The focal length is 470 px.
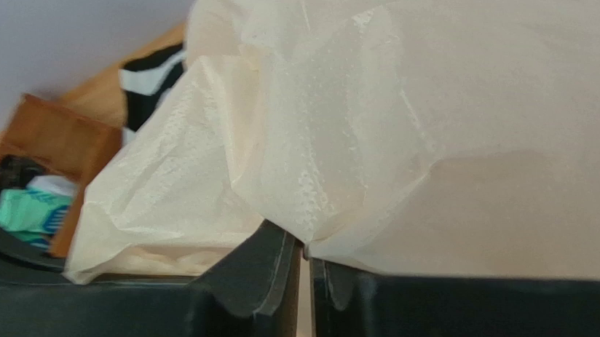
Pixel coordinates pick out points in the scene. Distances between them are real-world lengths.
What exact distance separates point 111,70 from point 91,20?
0.328 feet

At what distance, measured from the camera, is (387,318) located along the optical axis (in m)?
0.033

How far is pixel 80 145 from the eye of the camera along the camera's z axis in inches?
27.15

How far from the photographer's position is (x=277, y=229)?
11.1 centimetres

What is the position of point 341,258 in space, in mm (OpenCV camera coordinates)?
(8, 18, 94)

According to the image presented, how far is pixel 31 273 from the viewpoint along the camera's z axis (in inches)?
7.53

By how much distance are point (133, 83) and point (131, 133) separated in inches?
2.84

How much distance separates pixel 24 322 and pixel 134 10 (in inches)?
28.46

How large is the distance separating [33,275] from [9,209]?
0.497 metres

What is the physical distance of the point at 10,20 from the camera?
660mm

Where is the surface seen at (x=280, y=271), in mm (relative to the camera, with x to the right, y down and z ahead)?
(-4, 19, 87)

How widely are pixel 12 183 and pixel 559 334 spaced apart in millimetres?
779

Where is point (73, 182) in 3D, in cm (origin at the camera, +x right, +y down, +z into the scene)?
(-31.8, 1.9, 65.9)

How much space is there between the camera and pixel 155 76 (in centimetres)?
63.0

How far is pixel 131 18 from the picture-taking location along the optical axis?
69.1cm

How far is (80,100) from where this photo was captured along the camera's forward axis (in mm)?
783

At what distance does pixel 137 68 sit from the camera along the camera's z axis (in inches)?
25.60
